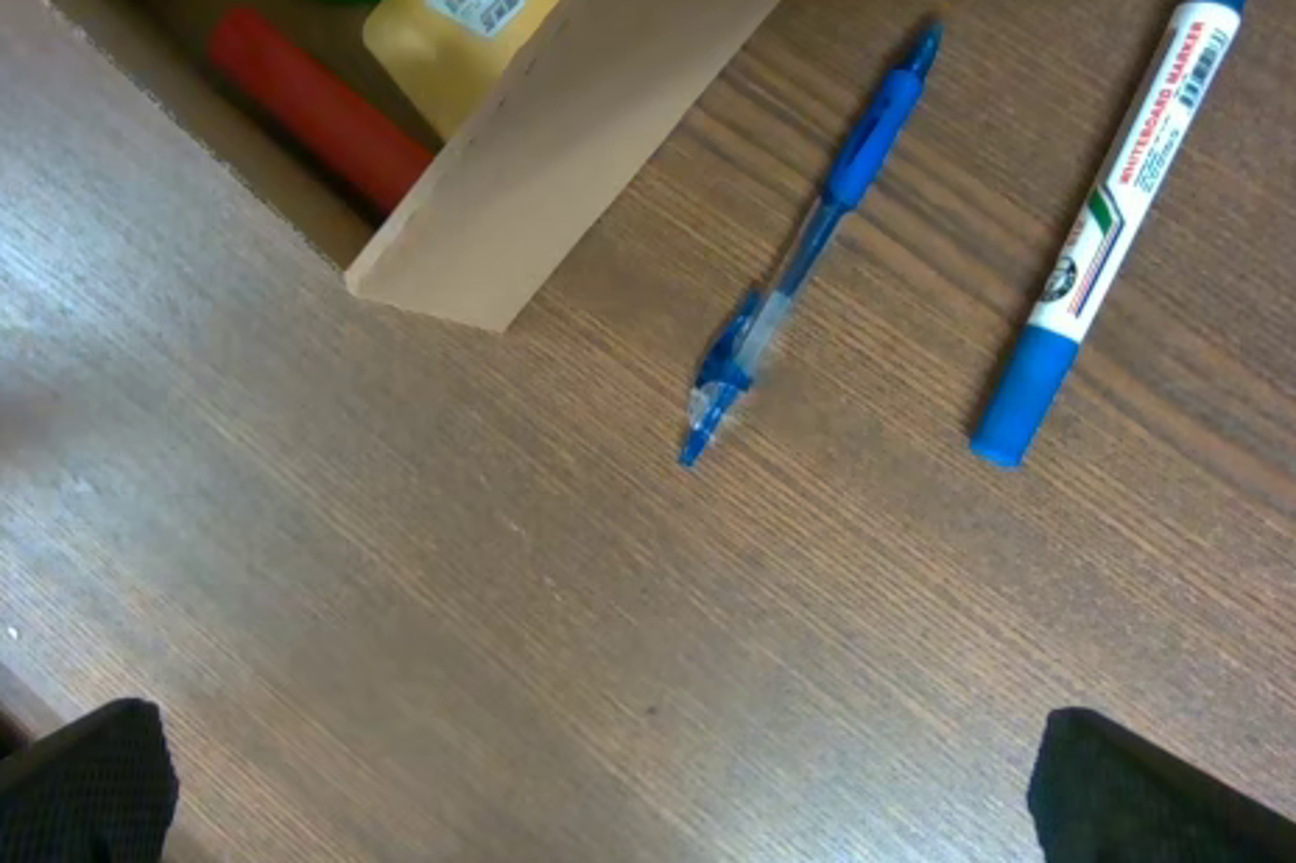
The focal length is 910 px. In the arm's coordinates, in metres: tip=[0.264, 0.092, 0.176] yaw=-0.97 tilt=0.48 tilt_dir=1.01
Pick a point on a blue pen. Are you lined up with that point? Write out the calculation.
Blue pen: pixel (735, 358)
Spot straight below the gripper: (734, 534)
Error right in the image ≈ 0.001 m
Error up in the image ≈ 0.053 m
Image right, in the arm's axes = (cos(yaw), sin(yaw)) = (cos(-0.97), sin(-0.97)) = (0.565, -0.825)
Image up, in the arm's axes = (-sin(yaw), cos(yaw)) = (0.825, 0.565)
Move = error right × image right + error up × image up = 0.001 × (0.565, -0.825) + 0.053 × (0.825, 0.565) = (0.044, 0.029) m
Goal = tip + move = (0.264, 0.092) + (0.044, 0.029) = (0.308, 0.121) m
Length of the move = √(0.044² + 0.029²) = 0.053 m
Lined up (within 0.02 m)? 0.053 ≥ 0.02, so no
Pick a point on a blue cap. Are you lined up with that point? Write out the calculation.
Blue cap: pixel (1046, 350)
Spot straight below the gripper: (734, 534)
Error right in the image ≈ 0.086 m
Error up in the image ≈ 0.054 m
Image right, in the arm's axes = (cos(yaw), sin(yaw)) = (cos(-0.97), sin(-0.97)) = (0.565, -0.825)
Image up, in the arm's axes = (-sin(yaw), cos(yaw)) = (0.825, 0.565)
Move = error right × image right + error up × image up = 0.086 × (0.565, -0.825) + 0.054 × (0.825, 0.565) = (0.093, -0.040) m
Goal = tip + move = (0.264, 0.092) + (0.093, -0.040) = (0.357, 0.052) m
Length of the move = √(0.093² + (-0.040)²) = 0.101 m
Lined up (within 0.02 m)? 0.101 ≥ 0.02, so no
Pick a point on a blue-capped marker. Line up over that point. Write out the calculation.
Blue-capped marker: pixel (1208, 20)
Spot straight below the gripper: (734, 534)
Error right in the image ≈ 0.125 m
Error up in the image ≈ 0.140 m
Image right, in the arm's axes = (cos(yaw), sin(yaw)) = (cos(-0.97), sin(-0.97)) = (0.565, -0.825)
Image up, in the arm's axes = (-sin(yaw), cos(yaw)) = (0.825, 0.565)
Move = error right × image right + error up × image up = 0.125 × (0.565, -0.825) + 0.140 × (0.825, 0.565) = (0.186, -0.024) m
Goal = tip + move = (0.264, 0.092) + (0.186, -0.024) = (0.450, 0.068) m
Length of the move = √(0.186² + (-0.024)²) = 0.188 m
Lined up before the move (within 0.02 m)? 0.188 ≥ 0.02, so no
